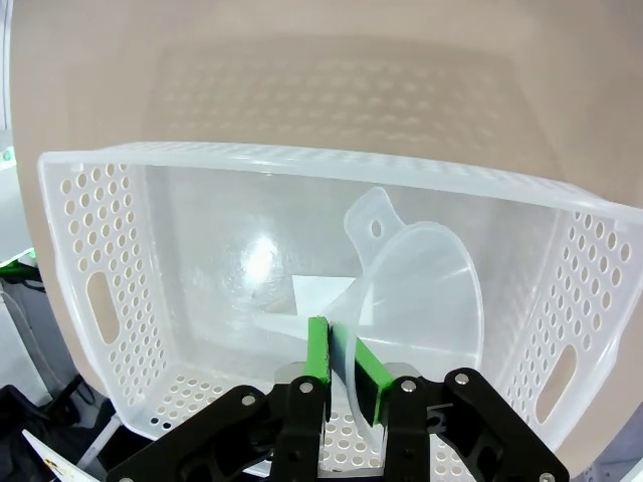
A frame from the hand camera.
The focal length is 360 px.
> Give the depth of the white basket at 91,230 relative to the camera. Answer in inches.
~7.3 inches
> Tell me the distance from the camera to the point at 463,159. Answer in inches.
~7.0 inches
> distance camera the point at 462,183
Answer in inches.
~4.4 inches
> What's the distance from my viewpoint to the point at 427,137? Answer in inches.
~7.0 inches
> Roughly how far is the white basket at 91,230 from the point at 286,179 in the actual scene? Answer in inches.
~4.8 inches
> Tell me the distance from the camera to the point at 230,33. Answer in inches.
~6.9 inches
